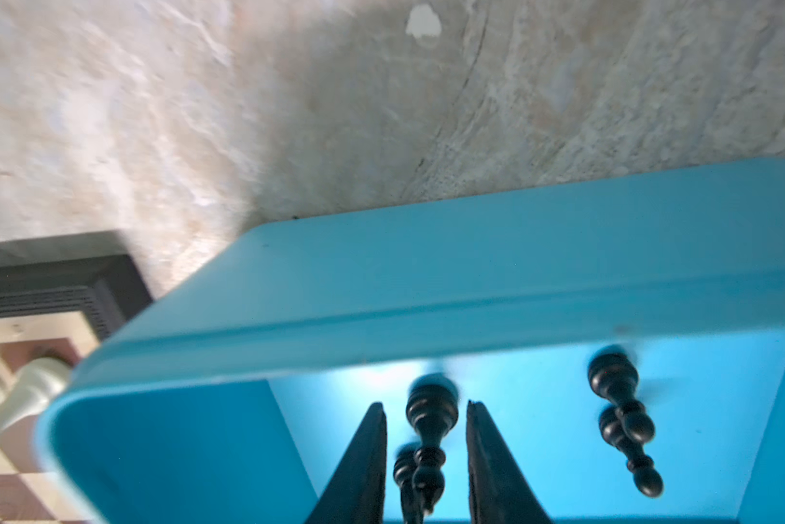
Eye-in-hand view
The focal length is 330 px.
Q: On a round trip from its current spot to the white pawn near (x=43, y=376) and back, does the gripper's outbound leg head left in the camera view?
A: Yes
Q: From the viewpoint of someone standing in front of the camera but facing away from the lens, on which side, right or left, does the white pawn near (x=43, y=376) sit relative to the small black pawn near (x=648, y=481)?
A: Left
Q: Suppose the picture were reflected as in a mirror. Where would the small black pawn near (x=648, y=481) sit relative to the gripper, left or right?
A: Left
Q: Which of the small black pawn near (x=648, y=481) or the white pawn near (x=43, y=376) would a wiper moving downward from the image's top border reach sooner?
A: The white pawn
